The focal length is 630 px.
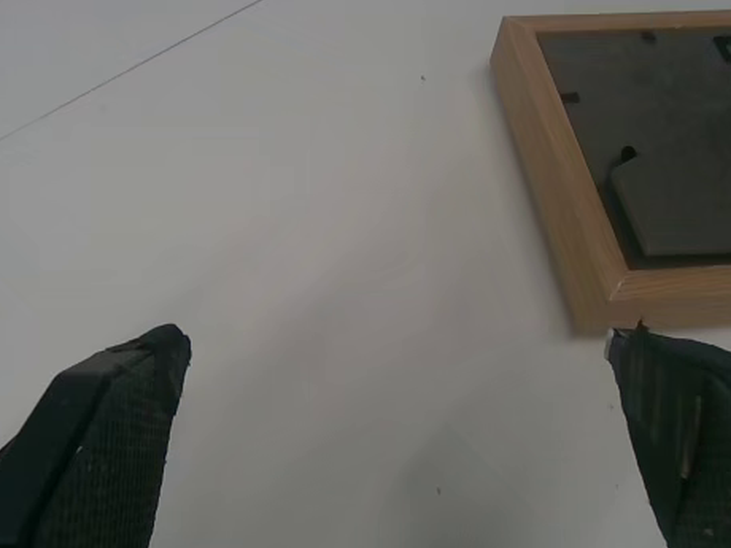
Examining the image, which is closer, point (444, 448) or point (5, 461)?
point (5, 461)

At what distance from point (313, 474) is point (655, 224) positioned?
107 millimetres

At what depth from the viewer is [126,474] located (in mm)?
75

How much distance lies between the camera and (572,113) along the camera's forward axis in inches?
7.44

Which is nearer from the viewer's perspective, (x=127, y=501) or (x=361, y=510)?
(x=127, y=501)

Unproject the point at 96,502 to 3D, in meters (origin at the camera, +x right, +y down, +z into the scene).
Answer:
(-0.030, 0.025, 0.067)

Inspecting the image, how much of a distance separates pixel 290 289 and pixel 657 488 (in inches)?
4.43

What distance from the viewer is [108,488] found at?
0.070 m

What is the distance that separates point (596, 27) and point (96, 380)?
0.653 feet

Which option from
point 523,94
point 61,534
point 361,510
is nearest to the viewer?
point 61,534

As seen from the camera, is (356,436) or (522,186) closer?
(356,436)

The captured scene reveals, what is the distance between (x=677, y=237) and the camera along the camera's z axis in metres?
0.162

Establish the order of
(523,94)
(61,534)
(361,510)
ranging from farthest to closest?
1. (523,94)
2. (361,510)
3. (61,534)

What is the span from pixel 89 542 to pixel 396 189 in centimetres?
15.3

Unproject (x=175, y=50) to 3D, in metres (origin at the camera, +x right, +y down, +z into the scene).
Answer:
(-0.072, -0.085, 0.238)

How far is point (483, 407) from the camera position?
16.0 centimetres

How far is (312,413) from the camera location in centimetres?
15.5

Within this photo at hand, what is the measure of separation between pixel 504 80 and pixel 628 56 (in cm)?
3.9

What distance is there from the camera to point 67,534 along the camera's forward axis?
61mm

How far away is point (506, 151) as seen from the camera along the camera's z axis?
0.214 m

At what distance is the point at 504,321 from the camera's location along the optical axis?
0.582ft

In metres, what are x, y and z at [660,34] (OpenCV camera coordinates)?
(0.097, -0.080, 0.212)

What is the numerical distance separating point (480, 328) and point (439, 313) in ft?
0.040
